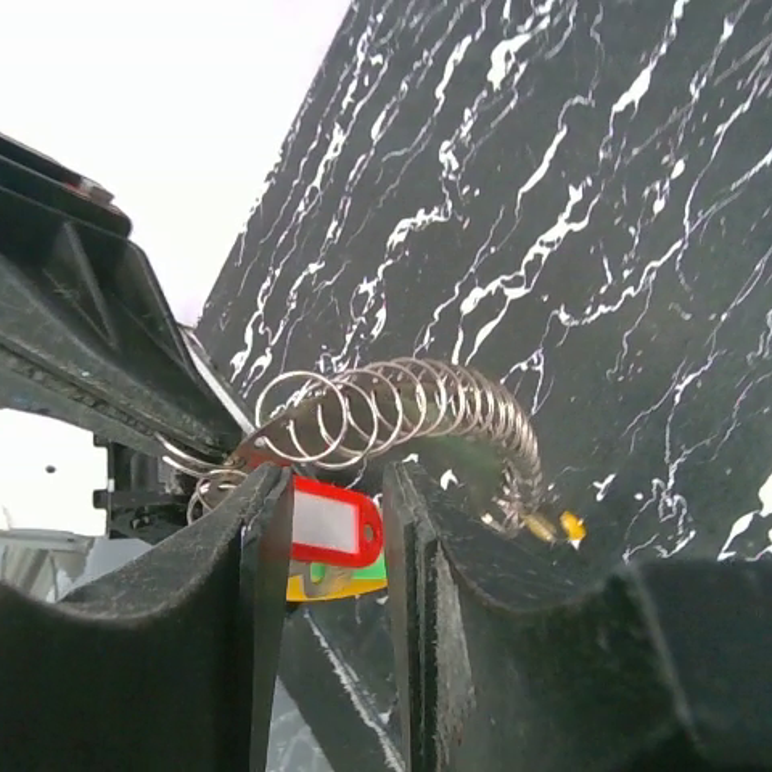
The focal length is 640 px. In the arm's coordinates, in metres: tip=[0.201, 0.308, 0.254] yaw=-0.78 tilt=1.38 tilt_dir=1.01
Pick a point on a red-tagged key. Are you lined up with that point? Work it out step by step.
Red-tagged key: pixel (338, 523)
Where the gripper would land if lowered straight down: (692, 558)
Error right in the picture ≈ -0.016 m
Error up in the picture ≈ -0.009 m, ignoring height (the point only appears above the landing spot because of the viewpoint)
Picture right, in the arm's axes = (cos(yaw), sin(yaw)) = (cos(-0.78), sin(-0.78)) = (0.711, -0.703)
Picture up, in the arm's axes = (-sin(yaw), cos(yaw)) = (0.703, 0.711)
Move = error right * picture right + error up * picture up = -0.016 * (0.711, -0.703) + (-0.009) * (0.703, 0.711) = (-0.018, 0.005) m
Target = tip + move = (0.201, 0.308) + (-0.018, 0.005) = (0.183, 0.313) m
Length of the move = sqrt((-0.018)^2 + 0.005^2) = 0.019 m
Lined up (within 0.02 m)? 0.019 < 0.02, so yes
